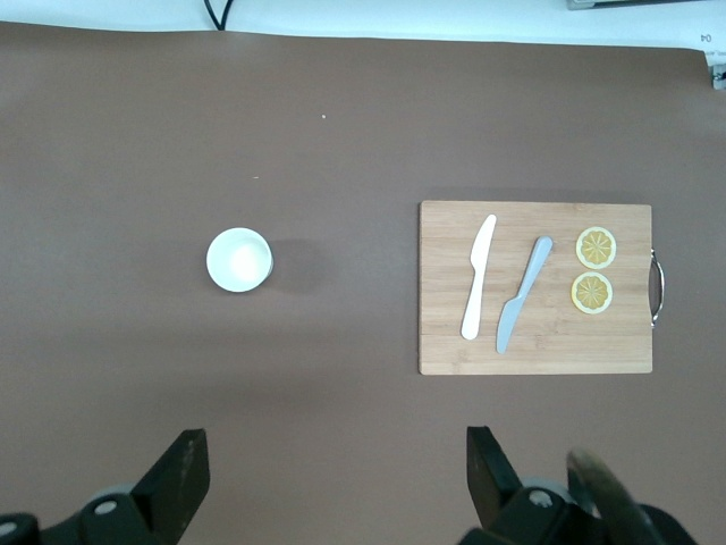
The along-axis distance from the fingertips to the white cup at [238, 256] works out to 396 mm.
The end-effector-frame vertical offset from the gripper line to the white cup at [238, 256] comes out to 37 mm up.
To bring the tool in line with the white cup at [238, 256], nudge it left.
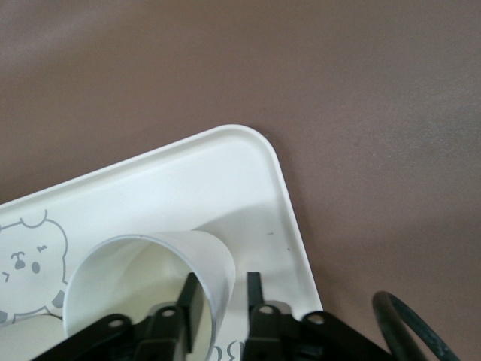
The along-axis distance from the fingertips to the white cup at [132, 272] works out to 20 mm.
The end-effector-frame vertical offset from the gripper line to the tray at [214, 182] comes out to 54 mm up.
To bring the tool in line with the white cup at [132, 272], nudge it left.
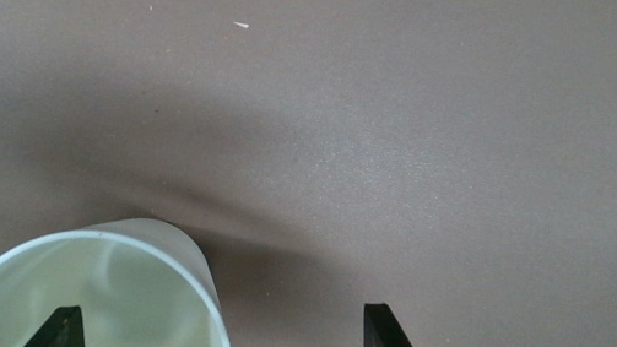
The along-axis distance from the fingertips to the white cup at [137, 280] works out to 33 mm.
To bring the tool in line with the white cup at [137, 280], nudge it left.
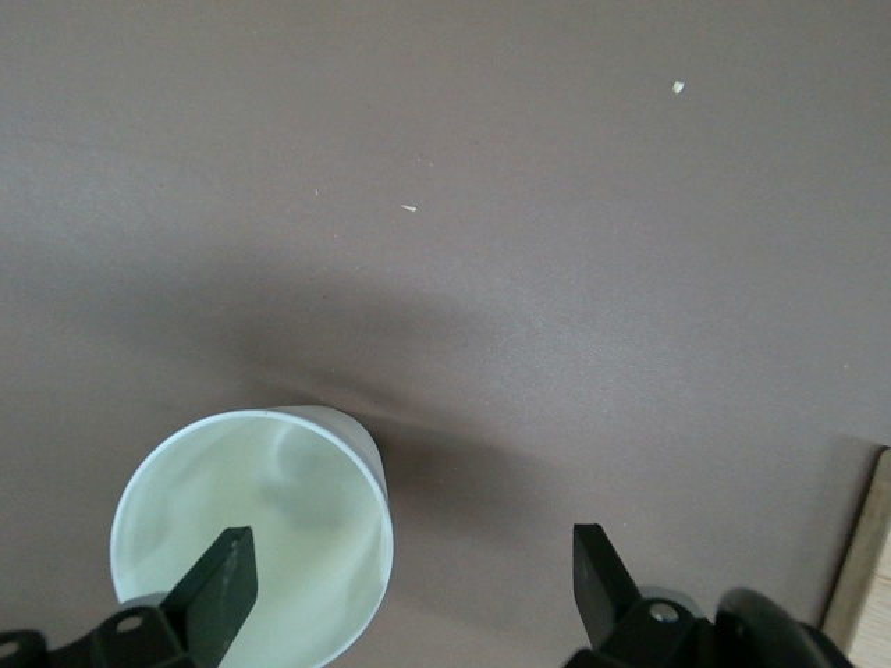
The along-axis distance from the fingertips to the white cup at [293, 473] works out to 59 mm.
To bring the tool in line with the white cup at [293, 473], nudge it left.
